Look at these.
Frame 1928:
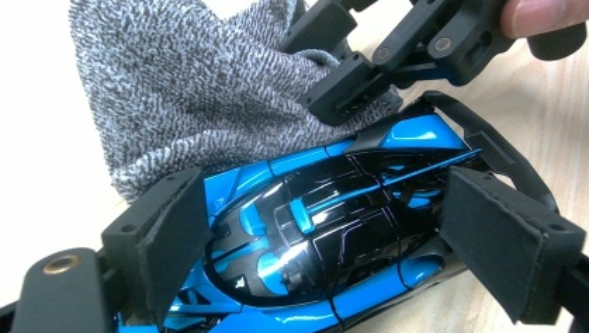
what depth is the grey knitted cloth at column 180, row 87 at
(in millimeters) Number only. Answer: 109
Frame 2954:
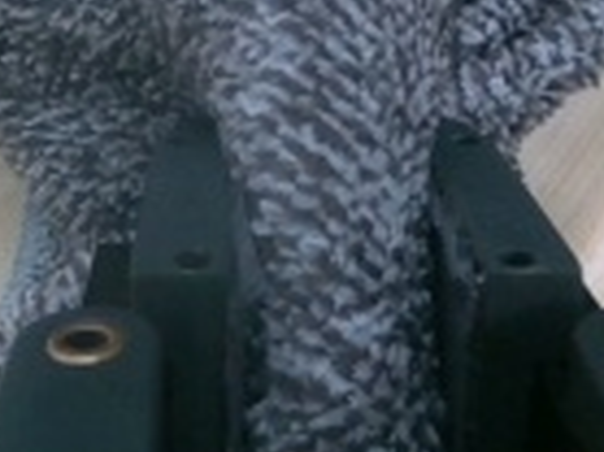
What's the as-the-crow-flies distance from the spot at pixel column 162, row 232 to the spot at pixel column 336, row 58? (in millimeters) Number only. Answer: 25
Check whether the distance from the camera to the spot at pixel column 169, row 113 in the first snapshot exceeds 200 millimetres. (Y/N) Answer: N
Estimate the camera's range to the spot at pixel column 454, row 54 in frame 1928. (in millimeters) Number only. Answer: 95
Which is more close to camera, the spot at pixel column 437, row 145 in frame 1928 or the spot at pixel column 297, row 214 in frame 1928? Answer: spot at pixel column 297, row 214 in frame 1928
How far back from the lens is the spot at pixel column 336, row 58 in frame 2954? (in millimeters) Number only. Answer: 90
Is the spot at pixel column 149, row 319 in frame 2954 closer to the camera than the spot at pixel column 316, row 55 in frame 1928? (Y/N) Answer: Y
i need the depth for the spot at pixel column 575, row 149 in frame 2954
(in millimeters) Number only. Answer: 170
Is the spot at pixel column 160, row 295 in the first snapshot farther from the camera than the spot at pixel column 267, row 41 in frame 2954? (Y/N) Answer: N
